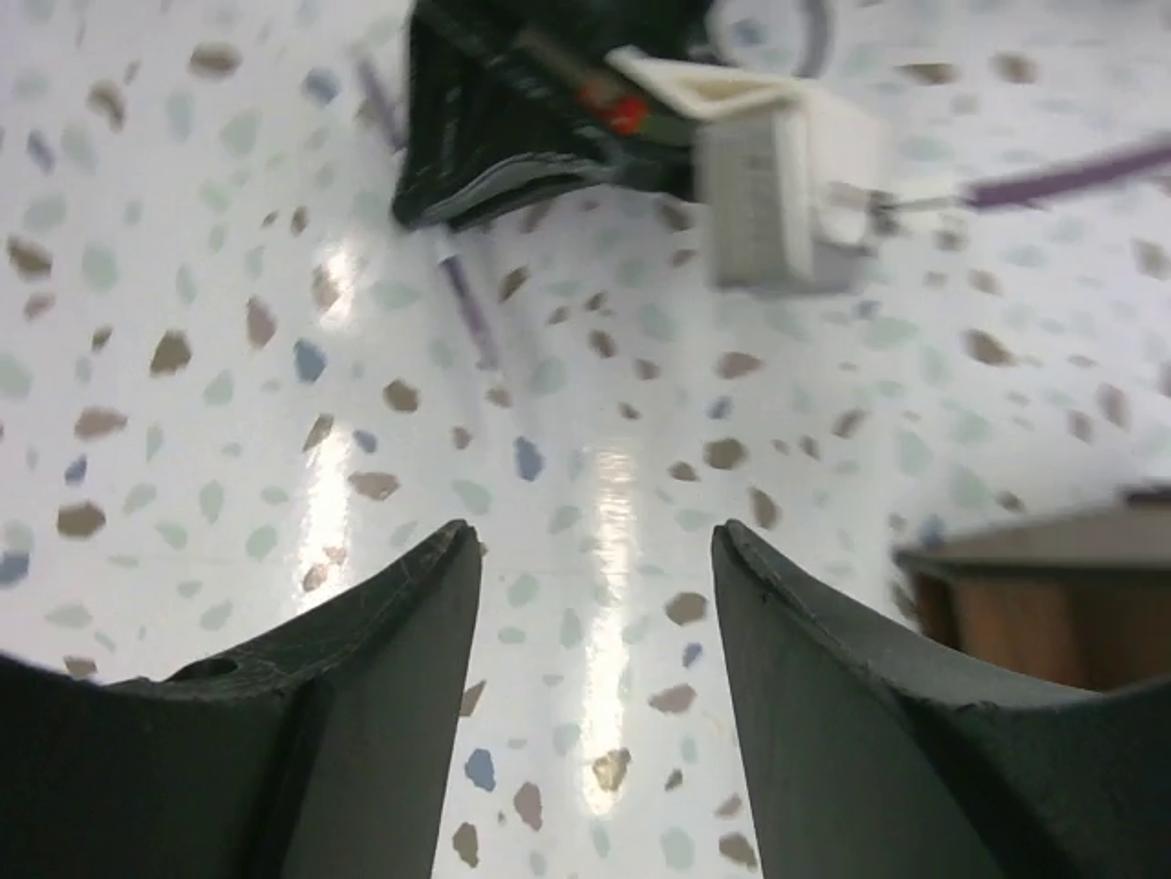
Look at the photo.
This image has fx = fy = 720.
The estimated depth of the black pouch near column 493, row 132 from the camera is two hundred thirty millimetres.
